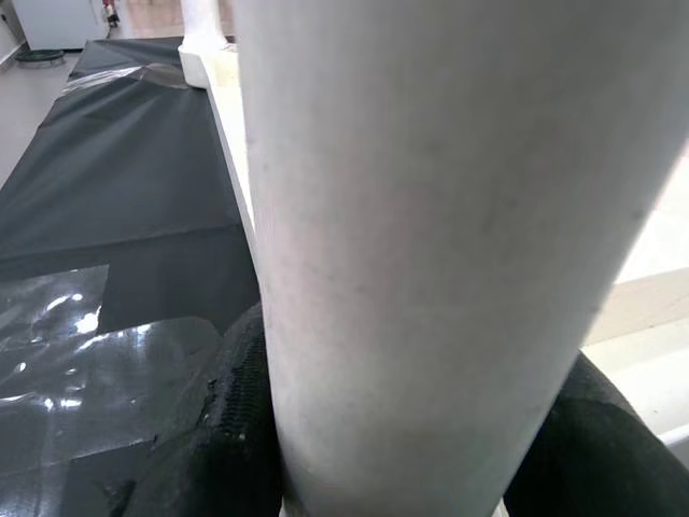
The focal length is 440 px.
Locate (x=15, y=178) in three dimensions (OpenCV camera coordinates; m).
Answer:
(-0.268, -0.064, 0.349)

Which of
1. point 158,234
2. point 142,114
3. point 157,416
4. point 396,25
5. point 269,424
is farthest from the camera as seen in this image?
point 142,114

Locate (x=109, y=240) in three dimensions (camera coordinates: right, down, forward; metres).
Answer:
(-0.163, -0.011, 0.298)

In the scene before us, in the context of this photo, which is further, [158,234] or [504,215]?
[158,234]

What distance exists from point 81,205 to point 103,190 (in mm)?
24

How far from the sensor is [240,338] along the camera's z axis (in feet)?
0.234

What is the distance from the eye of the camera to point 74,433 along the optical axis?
188mm

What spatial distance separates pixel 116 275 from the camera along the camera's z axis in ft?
0.885

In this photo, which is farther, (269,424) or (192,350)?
(192,350)

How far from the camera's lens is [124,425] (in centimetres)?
19.1

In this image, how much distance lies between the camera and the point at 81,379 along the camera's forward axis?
0.209 meters

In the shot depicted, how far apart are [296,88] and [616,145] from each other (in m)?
0.033

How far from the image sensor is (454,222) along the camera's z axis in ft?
0.150

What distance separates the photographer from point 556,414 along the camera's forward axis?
0.061 meters

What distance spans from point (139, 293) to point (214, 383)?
0.720ft

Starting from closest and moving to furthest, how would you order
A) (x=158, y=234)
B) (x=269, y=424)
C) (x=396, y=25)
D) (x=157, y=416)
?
1. (x=396, y=25)
2. (x=269, y=424)
3. (x=157, y=416)
4. (x=158, y=234)

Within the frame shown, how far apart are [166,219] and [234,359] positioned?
279mm

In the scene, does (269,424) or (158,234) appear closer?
(269,424)

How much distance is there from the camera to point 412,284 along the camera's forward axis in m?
0.050

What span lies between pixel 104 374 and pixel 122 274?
0.079 metres

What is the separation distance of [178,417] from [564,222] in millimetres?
56

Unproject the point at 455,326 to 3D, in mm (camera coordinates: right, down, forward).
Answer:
(13, 8, 51)

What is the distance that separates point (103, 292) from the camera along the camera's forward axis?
0.843ft
